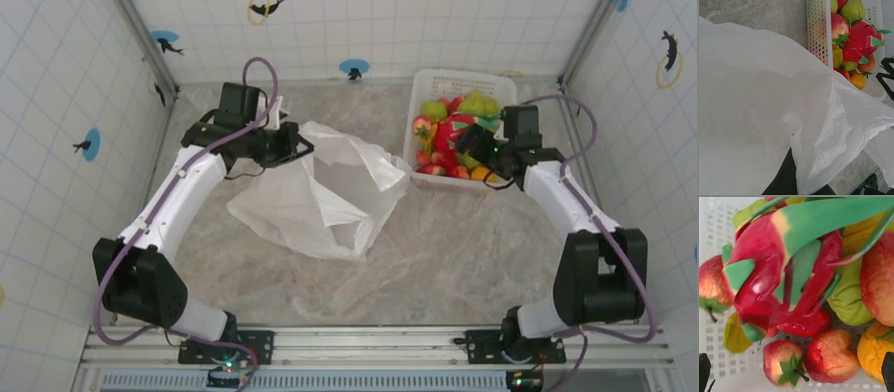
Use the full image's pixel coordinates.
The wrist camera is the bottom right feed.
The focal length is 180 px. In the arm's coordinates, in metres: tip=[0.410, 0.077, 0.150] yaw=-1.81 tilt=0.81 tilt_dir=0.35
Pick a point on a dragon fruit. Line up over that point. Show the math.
Dragon fruit: at (777, 266)
Spot straight below the gripper: (842, 348)
Offset right in the image ≈ -0.014 m
Offset up in the image ≈ 0.057 m
Image right, in the arm's axes = (cos(yaw), sin(yaw)) = (cos(-1.81), sin(-1.81)) = (-0.237, -0.972)
Image up, in the arm's axes = (-sin(yaw), cos(yaw)) = (0.972, -0.237)
Move = offset right × image right + offset up × image up = -0.014 × (-0.237, -0.972) + 0.057 × (0.972, -0.237) = (0.059, 0.000) m
Target = tip + move = (0.410, 0.077) + (0.059, 0.000) = (0.469, 0.077) m
Distance to move = √(0.059² + 0.000²) = 0.059 m
Lined up to begin with (within 0.02 m)? 0.059 ≥ 0.02, so no
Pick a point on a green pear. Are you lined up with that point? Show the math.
Green pear: at (849, 298)
Spot straight below the gripper: (842, 348)
Offset right in the image ≈ 0.014 m
Offset up in the image ≈ 0.046 m
Image right, in the arm's axes = (cos(yaw), sin(yaw)) = (cos(-1.81), sin(-1.81)) = (-0.237, -0.972)
Image up, in the arm's axes = (-sin(yaw), cos(yaw)) = (0.972, -0.237)
Move = offset right × image right + offset up × image up = 0.014 × (-0.237, -0.972) + 0.046 × (0.972, -0.237) = (0.041, -0.025) m
Target = tip + move = (0.410, 0.077) + (0.041, -0.025) = (0.451, 0.052) m
Distance to move = √(0.041² + (-0.025)²) = 0.048 m
Lined up (within 0.02 m)? 0.048 ≥ 0.02, so no
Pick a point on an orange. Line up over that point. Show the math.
Orange: at (886, 347)
Spot straight below the gripper: (842, 348)
Offset right in the image ≈ 0.038 m
Offset up in the image ≈ 0.003 m
Image right, in the arm's axes = (cos(yaw), sin(yaw)) = (cos(-1.81), sin(-1.81)) = (-0.237, -0.972)
Image up, in the arm's axes = (-sin(yaw), cos(yaw)) = (0.972, -0.237)
Move = offset right × image right + offset up × image up = 0.038 × (-0.237, -0.972) + 0.003 × (0.972, -0.237) = (-0.006, -0.038) m
Target = tip + move = (0.410, 0.077) + (-0.006, -0.038) = (0.404, 0.039) m
Distance to move = √((-0.006)² + (-0.038)²) = 0.038 m
Lined up to begin with (within 0.02 m)? 0.038 ≥ 0.02, so no
